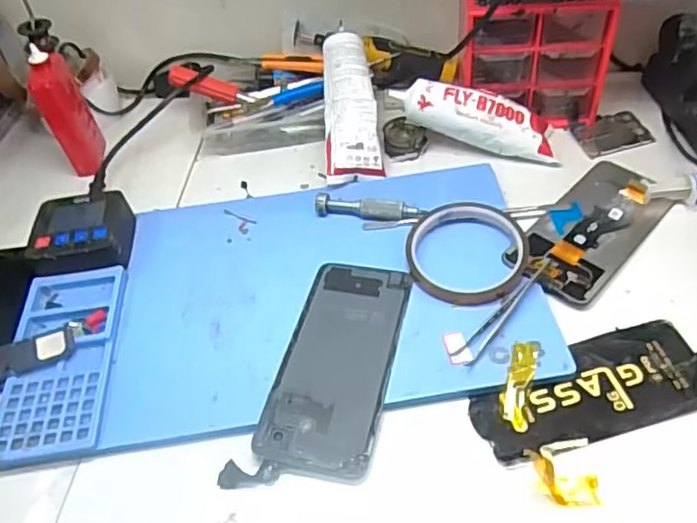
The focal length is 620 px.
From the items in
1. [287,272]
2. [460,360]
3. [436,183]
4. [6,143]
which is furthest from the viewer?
[6,143]

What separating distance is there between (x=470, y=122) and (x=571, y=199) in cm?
11.2

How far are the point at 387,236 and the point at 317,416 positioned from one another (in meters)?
0.164

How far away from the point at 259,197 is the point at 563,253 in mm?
264

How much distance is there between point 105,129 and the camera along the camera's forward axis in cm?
63.4

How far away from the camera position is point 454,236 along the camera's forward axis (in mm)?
487

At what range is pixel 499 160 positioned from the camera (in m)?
0.558

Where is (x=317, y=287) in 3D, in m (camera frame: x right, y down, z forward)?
(-0.023, 0.020, 0.471)

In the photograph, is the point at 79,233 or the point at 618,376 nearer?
the point at 618,376

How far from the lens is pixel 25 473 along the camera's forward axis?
15.86 inches

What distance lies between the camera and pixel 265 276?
48.7 centimetres

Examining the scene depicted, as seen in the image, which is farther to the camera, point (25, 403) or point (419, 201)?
point (419, 201)

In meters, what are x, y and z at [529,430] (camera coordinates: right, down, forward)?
(0.113, 0.105, 0.385)

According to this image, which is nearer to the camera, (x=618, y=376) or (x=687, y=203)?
(x=618, y=376)

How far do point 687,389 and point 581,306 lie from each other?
0.086 m

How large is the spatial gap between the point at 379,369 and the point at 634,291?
7.75 inches

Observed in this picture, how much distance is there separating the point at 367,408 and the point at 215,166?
1.018 feet

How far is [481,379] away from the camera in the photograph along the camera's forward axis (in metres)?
0.405

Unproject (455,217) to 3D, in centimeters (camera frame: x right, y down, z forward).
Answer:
(8.6, -3.5, 49.6)

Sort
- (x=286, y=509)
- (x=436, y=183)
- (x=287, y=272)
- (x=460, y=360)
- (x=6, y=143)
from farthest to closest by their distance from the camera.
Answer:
(x=6, y=143)
(x=436, y=183)
(x=287, y=272)
(x=460, y=360)
(x=286, y=509)

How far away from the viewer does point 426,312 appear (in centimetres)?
44.5

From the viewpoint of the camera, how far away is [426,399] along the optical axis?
40.3 cm

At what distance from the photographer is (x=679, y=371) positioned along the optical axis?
15.71 inches
